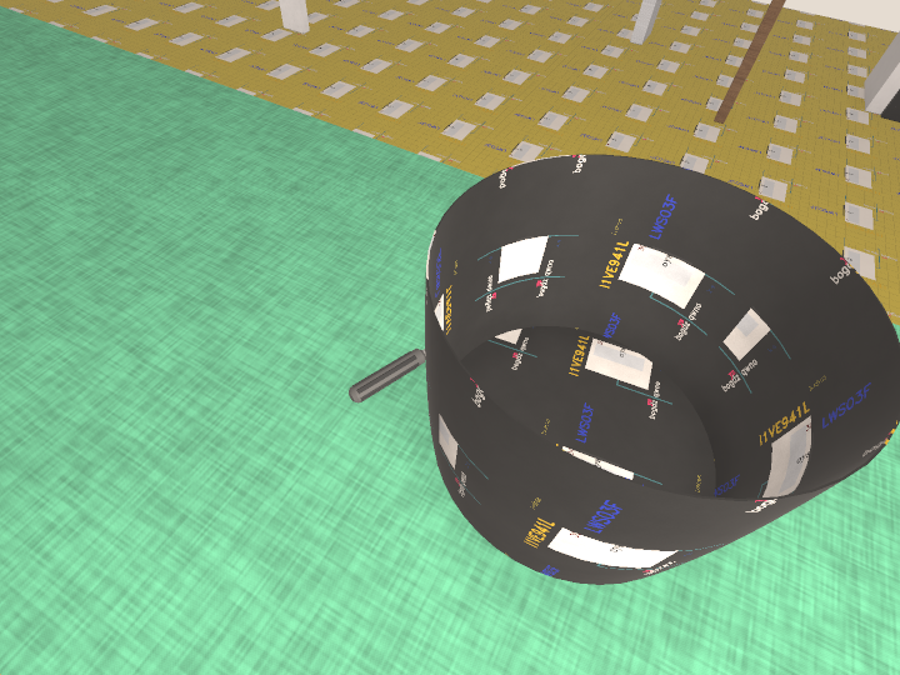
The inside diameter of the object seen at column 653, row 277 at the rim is 25.3 cm.
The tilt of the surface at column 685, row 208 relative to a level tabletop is 89°.
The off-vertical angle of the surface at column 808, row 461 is 2°.
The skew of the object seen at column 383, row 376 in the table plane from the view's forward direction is 46°.
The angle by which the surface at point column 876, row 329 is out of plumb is 0°.
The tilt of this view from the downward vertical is 39°.
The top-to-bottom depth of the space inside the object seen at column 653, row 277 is 17.9 cm.
